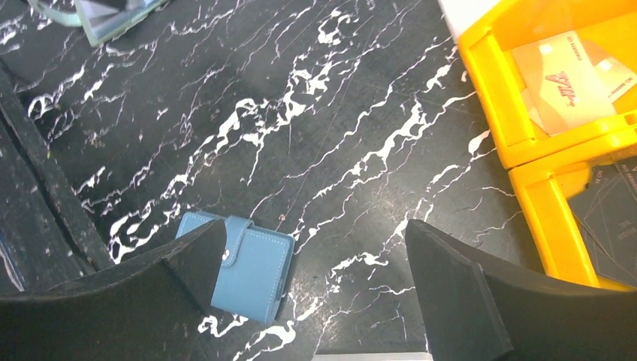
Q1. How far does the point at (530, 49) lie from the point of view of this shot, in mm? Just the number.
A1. 288

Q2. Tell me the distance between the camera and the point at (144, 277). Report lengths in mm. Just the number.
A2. 85

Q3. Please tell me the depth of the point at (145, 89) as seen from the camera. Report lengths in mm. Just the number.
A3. 367

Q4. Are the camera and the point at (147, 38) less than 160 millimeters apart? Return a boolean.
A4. False

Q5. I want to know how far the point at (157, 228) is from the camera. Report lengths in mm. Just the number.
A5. 329

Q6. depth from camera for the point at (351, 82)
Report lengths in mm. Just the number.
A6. 321

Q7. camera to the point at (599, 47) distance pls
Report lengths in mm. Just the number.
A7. 278

